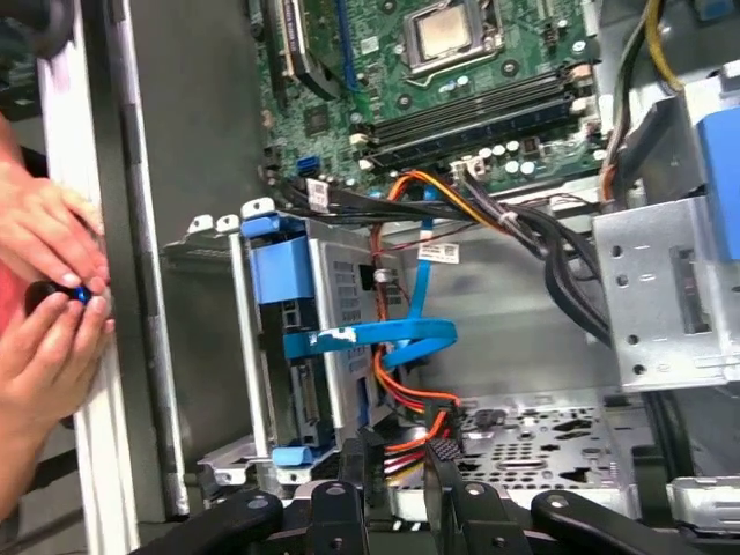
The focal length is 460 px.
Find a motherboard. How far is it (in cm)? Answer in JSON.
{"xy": [382, 87], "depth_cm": 34.3}
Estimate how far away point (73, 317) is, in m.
0.43
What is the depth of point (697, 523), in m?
0.14
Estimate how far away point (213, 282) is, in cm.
29.6
